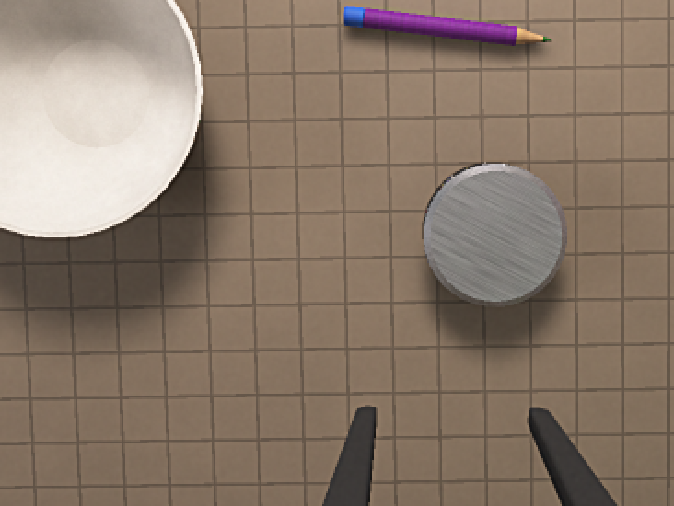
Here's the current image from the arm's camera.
Operator: Which has the larger distance to the camera, the spot at (78,442) or the marker at (439,26)?
Robot: the spot at (78,442)
Operator: Which has the larger distance to the camera, the spot at (83,422) or the can at (494,234)?
Robot: the spot at (83,422)
Operator: What's the z-distance of the bowl at (50,85) from the camera, in mm? Roughly is fine.
Robot: 466 mm
Operator: what depth is the spot at (249,120) at
(in mm) Roughly is fine.
Robot: 461 mm
Operator: Depth to the spot at (304,372), please. (in mm) Roughly is fine.
Robot: 482 mm
Operator: How far does the camera sit from the spot at (520,236), in mm? Roughly is fine.
Robot: 419 mm
Operator: Estimate how far from the lens the spot at (181,89) is. (in mm) Roughly is fine.
Robot: 444 mm
